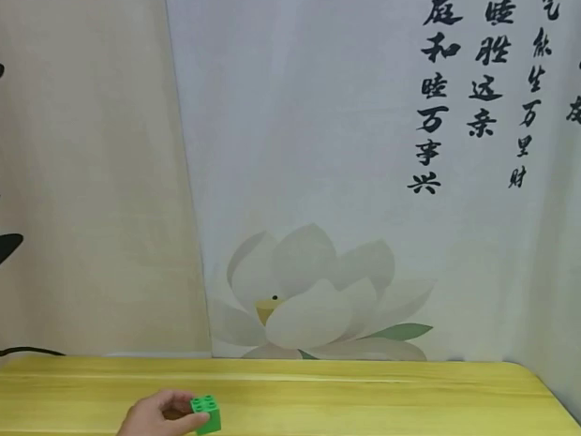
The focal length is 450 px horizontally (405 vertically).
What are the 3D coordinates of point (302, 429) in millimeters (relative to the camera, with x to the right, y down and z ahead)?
(19, 367, 689)

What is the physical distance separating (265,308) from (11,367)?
1.562 feet

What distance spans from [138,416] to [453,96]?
62.3 cm

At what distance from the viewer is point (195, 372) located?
0.798 metres

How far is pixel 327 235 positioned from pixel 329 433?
1.126 feet

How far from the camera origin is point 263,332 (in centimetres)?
82.4

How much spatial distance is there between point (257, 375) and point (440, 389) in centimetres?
32.6

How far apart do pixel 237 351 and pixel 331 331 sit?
0.184 meters

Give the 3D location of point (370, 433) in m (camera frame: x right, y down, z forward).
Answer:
(0.125, 0.371, 0.689)

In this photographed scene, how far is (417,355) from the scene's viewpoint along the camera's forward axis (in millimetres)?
865

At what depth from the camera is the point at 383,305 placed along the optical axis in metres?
0.809

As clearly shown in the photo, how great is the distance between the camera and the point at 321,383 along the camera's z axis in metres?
0.788

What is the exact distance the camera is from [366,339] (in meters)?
0.843

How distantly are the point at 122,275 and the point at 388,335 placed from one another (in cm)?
49.9

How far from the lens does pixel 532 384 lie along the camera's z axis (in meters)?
0.814

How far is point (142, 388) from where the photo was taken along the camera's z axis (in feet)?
2.458

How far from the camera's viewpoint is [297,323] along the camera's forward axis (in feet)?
2.681

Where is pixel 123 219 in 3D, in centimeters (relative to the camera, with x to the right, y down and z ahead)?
(-26.7, 0.3, 70.9)
